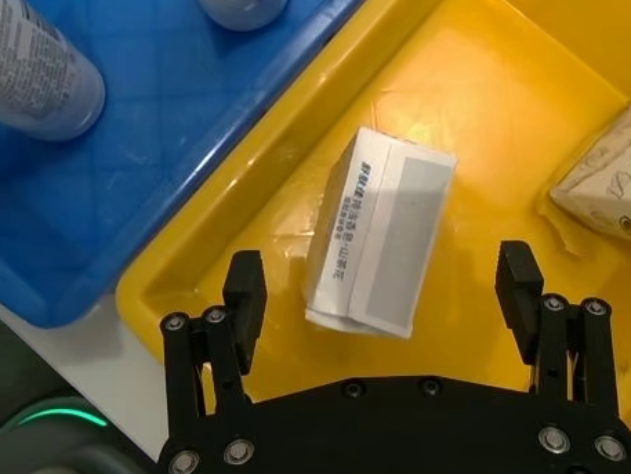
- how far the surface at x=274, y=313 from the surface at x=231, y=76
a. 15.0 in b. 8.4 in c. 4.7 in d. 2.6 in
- c
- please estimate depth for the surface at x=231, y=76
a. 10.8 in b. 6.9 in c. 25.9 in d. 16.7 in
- a
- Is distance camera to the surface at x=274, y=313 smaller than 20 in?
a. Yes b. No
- a
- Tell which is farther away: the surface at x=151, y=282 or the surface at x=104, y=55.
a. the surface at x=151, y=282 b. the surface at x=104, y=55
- b
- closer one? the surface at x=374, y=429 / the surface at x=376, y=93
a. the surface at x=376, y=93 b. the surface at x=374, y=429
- b
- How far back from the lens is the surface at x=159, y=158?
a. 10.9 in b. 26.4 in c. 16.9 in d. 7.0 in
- a
